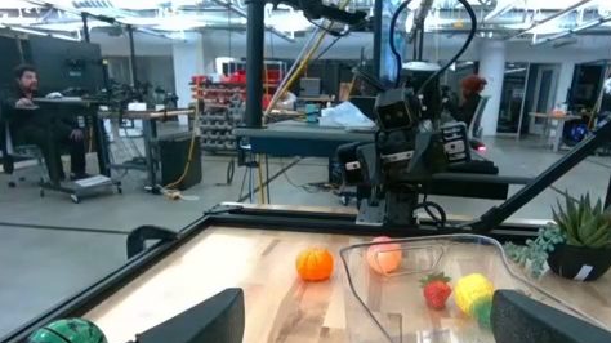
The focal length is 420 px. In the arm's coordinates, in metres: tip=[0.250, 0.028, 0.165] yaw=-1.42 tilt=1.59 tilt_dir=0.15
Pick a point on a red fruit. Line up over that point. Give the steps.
Red fruit: pixel (436, 288)
Spot straight below the gripper: below the image
Gap right in the image ~ 0.114 m
Gap up in the image ~ 0.348 m
Image right, in the arm's axes = (cos(yaw), sin(yaw)) = (cos(-1.42), sin(-1.42)) = (0.150, -0.989)
Image up, in the arm's axes = (-sin(yaw), cos(yaw)) = (0.989, 0.150)
Move = gap right * image right + gap up * image up = 0.114 * (0.150, -0.989) + 0.348 * (0.989, 0.150) = (0.361, -0.061) m
Target = tip + move = (0.250, 0.028) + (0.361, -0.061) = (0.611, -0.033) m
Distance to move = sqrt(0.361**2 + (-0.061)**2) = 0.366 m
Lined up before moving (within 0.02 m)? 0.366 >= 0.02, so no
